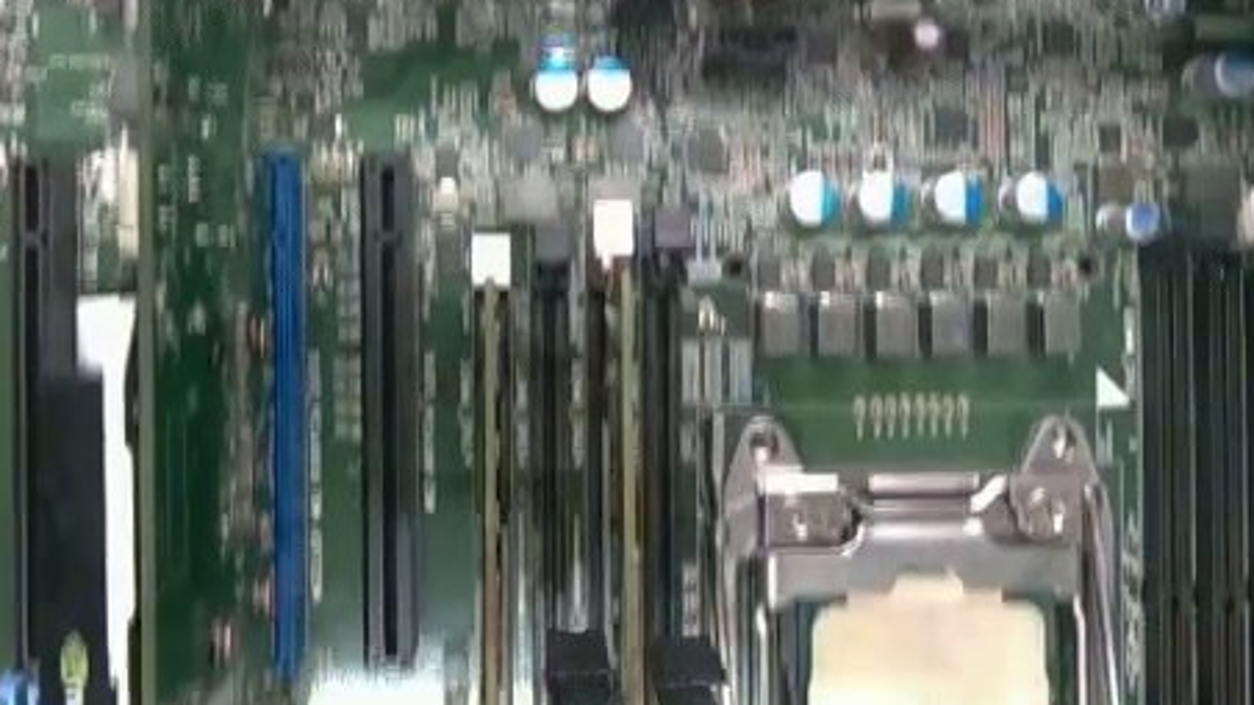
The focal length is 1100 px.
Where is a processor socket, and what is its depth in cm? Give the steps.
Pixel: (922, 650)
Edge pixels: (716, 611), (1113, 619)
Span in pixels = √((1113 − 716)² + (619 − 611)²) = 397 px
Physical span ≈ 7.3 cm
Depth = focal length × physical span ÷ span in pixels = 1100 × 7.3 ÷ 397 = 20.2 cm
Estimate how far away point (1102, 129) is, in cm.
20.5
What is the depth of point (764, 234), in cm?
20.3
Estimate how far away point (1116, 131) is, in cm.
20.5
